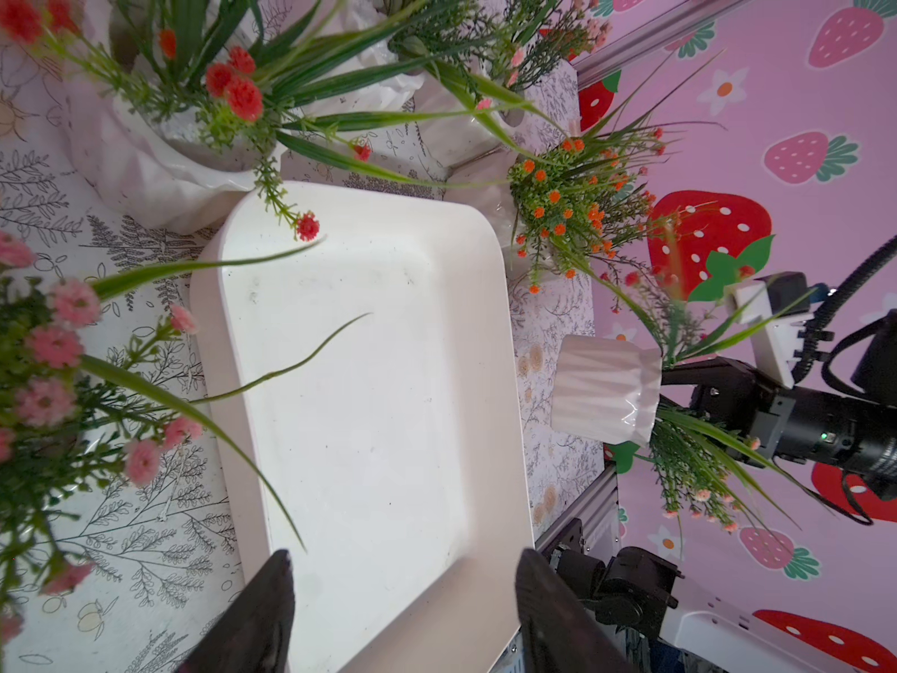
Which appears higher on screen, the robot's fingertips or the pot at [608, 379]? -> the pot at [608, 379]
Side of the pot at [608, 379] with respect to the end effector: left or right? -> right
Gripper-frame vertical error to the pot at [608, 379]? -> down 8 centimetres
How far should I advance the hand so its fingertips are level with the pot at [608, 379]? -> approx. 22 centimetres
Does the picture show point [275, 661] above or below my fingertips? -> below
